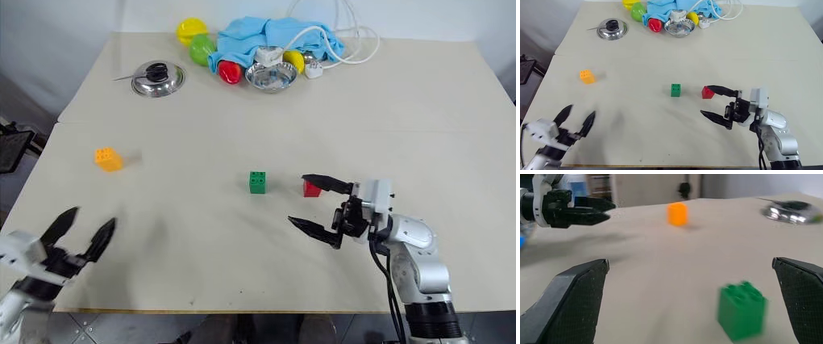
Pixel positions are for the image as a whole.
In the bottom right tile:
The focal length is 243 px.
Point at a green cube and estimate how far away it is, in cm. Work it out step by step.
Pixel: (740, 310)
Endpoints: (742, 282), (742, 339)
Apparent size = 339 - 282 = 57 px
Physical size ≈ 5.4 cm
Depth = focal length * physical size / apparent size = 243 * 5.4 / 57 = 23.0 cm
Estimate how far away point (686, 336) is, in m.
0.23
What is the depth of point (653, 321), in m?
0.25
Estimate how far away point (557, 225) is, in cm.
39.7
